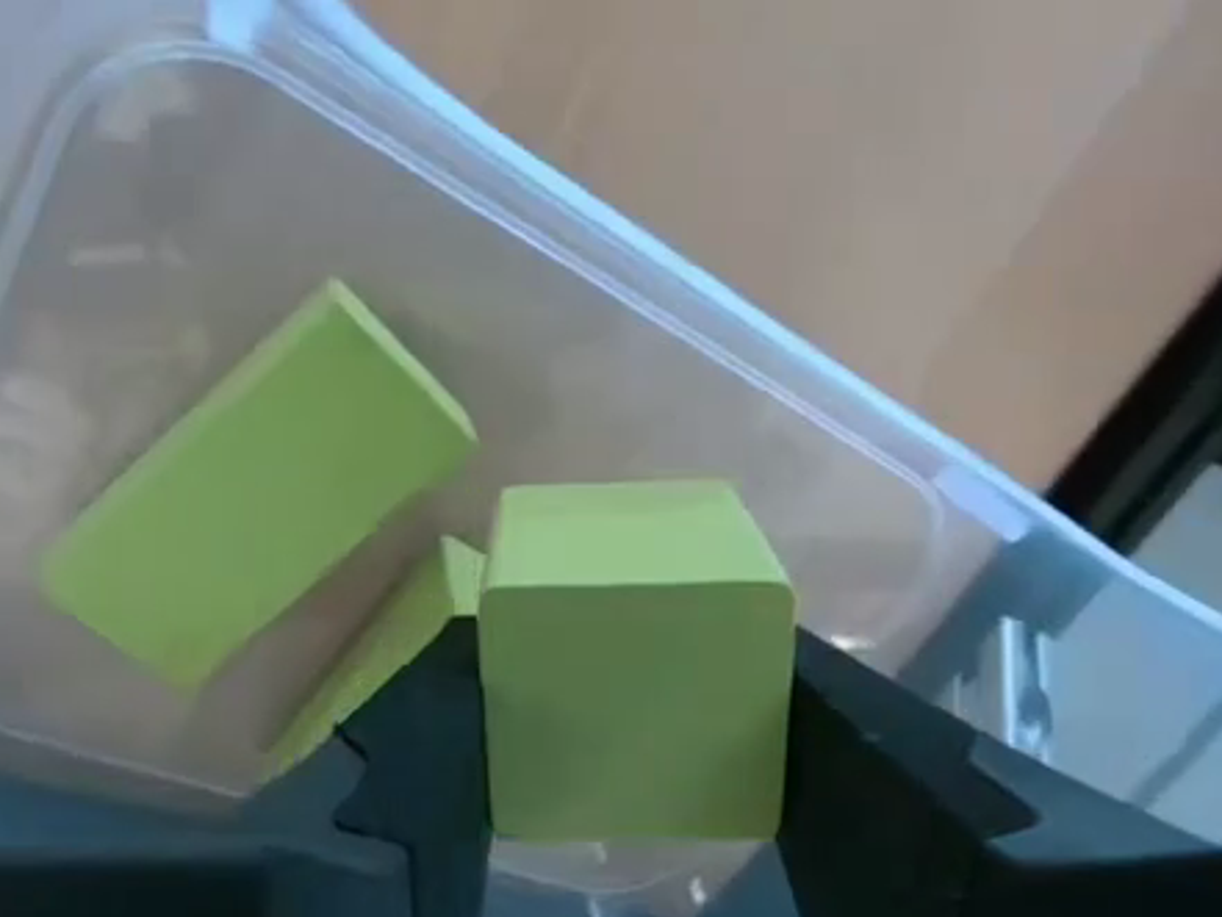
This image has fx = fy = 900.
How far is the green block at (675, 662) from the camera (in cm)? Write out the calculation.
Real span ≈ 3.0 cm
Edges: (480, 662), (791, 662)
Span in pixels = 791 - 480 = 311 px
Depth = focal length × real span / span in pixels = 900 × 3.0 / 311 = 8.7 cm
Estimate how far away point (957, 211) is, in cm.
16.2
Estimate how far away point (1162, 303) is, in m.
0.184
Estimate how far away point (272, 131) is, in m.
0.127
